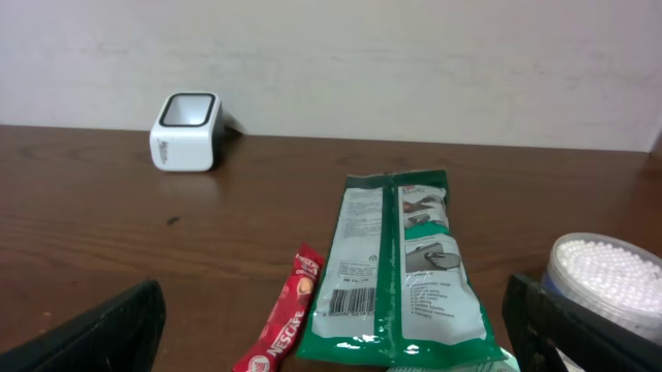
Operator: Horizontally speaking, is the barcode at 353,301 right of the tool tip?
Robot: yes
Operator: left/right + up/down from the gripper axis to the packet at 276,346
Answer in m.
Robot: left by 0.039 meters and down by 0.143 meters
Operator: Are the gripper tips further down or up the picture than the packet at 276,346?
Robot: up
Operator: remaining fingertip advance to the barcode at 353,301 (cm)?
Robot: 13.5 centimeters
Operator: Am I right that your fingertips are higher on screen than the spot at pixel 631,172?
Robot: no
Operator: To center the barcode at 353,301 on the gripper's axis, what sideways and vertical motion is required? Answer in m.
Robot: right by 0.020 meters and down by 0.127 meters
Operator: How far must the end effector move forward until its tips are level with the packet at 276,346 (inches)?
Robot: 4.1 inches
